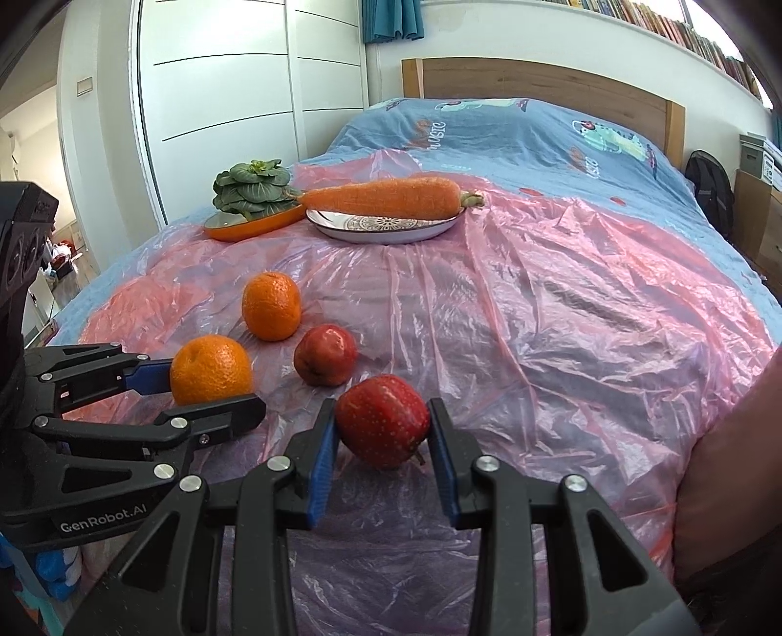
How broad is the red apple at pixel (324, 356)?
[A] 3 centimetres
[B] 6 centimetres
[C] 2 centimetres
A
Give me the range from the camera to the large orange at pixel (213, 367).
[A] 49 centimetres
[B] 24 centimetres
[C] 98 centimetres
[D] 12 centimetres
D
Need depth of the red apple at pixel (324, 356) from the camera.
[A] 14 centimetres
[B] 4 centimetres
[C] 9 centimetres
[D] 6 centimetres
A
